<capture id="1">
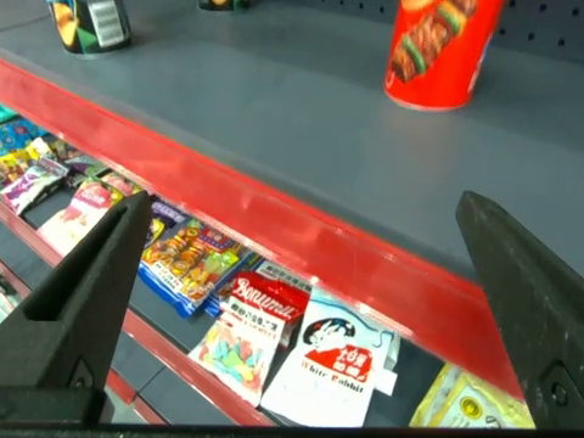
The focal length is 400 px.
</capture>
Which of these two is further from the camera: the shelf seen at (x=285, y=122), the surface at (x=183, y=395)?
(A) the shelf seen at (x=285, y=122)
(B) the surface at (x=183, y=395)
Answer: B
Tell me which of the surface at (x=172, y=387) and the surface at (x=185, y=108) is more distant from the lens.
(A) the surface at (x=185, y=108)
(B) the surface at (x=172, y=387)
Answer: B
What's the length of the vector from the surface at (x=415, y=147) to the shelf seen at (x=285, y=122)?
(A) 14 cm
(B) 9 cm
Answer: B
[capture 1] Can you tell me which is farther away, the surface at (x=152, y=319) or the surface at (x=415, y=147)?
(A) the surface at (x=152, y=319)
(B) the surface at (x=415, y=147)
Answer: A
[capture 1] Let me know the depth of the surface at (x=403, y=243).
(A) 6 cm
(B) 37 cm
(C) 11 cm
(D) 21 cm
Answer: D
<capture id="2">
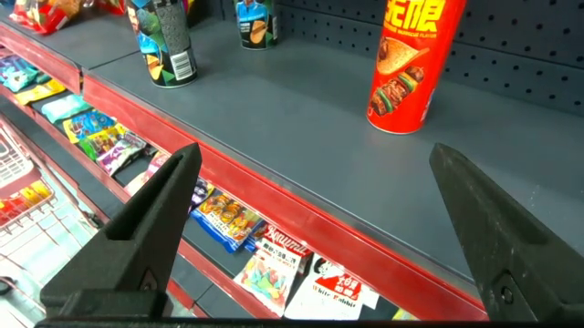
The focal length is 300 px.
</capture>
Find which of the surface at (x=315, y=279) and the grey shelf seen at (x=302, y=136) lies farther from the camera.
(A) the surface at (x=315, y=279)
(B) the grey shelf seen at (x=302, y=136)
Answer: A
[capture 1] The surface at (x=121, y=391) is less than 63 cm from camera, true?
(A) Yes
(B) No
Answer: B
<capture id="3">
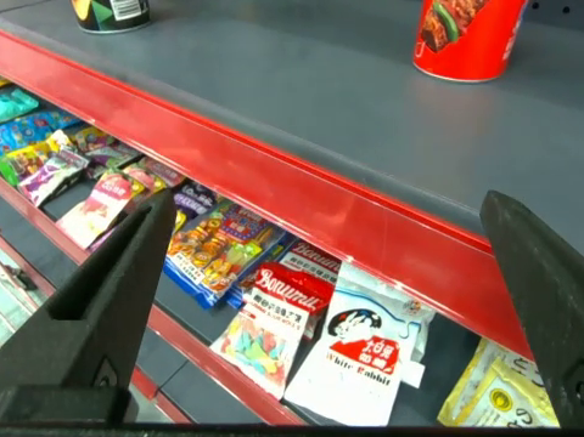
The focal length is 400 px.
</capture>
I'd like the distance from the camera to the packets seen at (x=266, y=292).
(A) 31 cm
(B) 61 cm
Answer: B
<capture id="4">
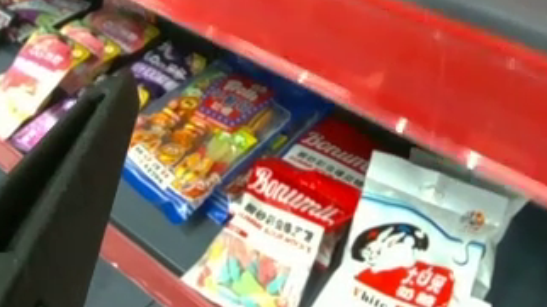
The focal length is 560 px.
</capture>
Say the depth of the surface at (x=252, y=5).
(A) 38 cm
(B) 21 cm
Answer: B
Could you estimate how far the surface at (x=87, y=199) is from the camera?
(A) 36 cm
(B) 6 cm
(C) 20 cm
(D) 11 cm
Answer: D
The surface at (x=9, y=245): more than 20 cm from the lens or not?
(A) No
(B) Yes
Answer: A
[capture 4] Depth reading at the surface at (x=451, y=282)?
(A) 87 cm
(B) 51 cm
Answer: B
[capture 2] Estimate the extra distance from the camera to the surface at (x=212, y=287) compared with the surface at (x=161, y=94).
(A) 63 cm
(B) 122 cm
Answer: A
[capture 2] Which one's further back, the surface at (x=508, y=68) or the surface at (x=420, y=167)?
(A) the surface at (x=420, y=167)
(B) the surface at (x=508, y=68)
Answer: B
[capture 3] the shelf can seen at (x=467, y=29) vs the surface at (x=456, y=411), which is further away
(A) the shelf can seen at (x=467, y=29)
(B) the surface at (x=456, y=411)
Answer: B
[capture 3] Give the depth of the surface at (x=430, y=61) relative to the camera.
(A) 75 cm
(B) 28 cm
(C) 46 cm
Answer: B
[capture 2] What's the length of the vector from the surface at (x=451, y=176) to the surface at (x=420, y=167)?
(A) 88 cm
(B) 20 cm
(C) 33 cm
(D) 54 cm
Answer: B
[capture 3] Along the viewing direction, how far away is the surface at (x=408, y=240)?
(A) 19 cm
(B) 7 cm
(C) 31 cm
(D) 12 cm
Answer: A
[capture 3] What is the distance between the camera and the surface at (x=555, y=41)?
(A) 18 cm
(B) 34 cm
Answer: B
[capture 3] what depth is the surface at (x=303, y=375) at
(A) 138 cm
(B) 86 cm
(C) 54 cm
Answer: C
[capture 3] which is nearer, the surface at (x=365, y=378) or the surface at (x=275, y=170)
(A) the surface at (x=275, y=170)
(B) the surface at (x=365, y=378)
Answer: A
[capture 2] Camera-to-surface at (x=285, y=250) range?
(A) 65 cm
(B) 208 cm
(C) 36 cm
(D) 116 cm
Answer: A
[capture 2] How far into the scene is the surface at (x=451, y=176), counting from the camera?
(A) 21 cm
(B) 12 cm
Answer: B
